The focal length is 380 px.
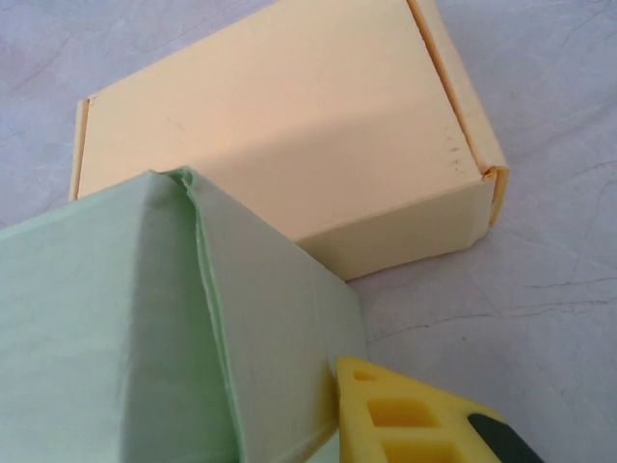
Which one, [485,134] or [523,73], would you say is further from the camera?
[523,73]

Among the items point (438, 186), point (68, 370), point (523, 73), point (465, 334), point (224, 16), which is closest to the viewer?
point (68, 370)

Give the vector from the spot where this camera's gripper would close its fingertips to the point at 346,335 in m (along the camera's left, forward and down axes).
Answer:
(-0.011, 0.017, -0.005)

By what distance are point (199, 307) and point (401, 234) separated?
7.5cm

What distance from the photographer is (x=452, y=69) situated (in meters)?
0.106

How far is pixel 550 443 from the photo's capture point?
0.105 metres

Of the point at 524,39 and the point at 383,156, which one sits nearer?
the point at 383,156

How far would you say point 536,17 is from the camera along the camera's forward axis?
14.9cm

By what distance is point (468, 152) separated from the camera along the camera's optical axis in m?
0.096

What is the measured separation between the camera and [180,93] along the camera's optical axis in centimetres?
14.7

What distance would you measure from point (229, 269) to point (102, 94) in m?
0.150

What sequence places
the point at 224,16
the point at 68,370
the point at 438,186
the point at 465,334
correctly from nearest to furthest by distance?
the point at 68,370 → the point at 438,186 → the point at 465,334 → the point at 224,16

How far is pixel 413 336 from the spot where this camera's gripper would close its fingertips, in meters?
0.049

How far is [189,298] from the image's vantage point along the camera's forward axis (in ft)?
0.179

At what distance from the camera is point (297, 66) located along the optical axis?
12.9 centimetres

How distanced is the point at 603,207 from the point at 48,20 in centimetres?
39.5

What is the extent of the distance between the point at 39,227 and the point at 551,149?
15.0 cm

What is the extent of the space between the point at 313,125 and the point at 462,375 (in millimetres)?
91

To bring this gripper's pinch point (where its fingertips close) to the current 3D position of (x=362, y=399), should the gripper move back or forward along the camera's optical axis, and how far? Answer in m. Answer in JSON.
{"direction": "back", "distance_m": 0.025}

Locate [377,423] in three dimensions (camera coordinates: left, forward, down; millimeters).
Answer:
(-13, 69, 35)

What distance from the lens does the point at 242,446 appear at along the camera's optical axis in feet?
0.174

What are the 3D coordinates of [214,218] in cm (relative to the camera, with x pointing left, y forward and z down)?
(1.5, 6.2, -0.2)

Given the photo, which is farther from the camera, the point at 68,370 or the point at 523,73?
the point at 523,73

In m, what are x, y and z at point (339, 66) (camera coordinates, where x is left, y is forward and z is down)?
(-0.012, 0.122, -0.054)

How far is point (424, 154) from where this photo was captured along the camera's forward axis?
10.1 centimetres

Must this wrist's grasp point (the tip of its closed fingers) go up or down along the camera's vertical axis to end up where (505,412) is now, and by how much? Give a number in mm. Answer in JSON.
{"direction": "down", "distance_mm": 18}
